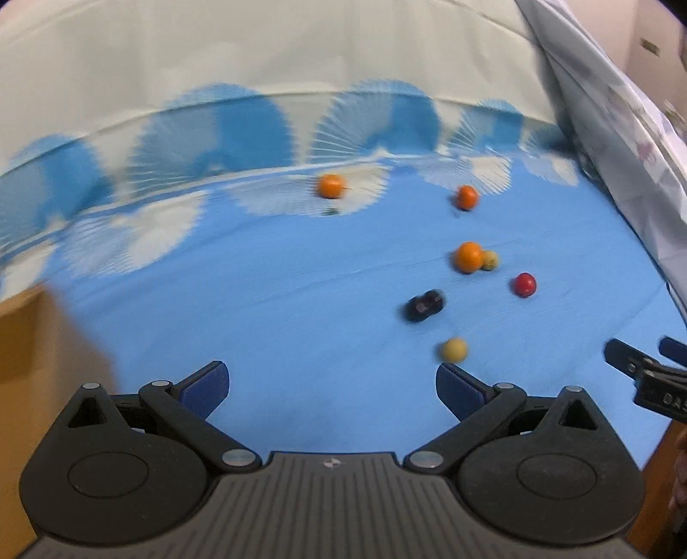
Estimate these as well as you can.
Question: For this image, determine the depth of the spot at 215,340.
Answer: Approximately 30.8cm.

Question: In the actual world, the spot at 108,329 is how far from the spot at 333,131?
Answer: Somewhere around 45.3cm.

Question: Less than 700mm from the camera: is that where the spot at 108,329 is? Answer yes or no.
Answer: yes

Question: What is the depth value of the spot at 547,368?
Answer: 29.6cm from the camera.

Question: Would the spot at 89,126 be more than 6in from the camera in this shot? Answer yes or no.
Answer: yes

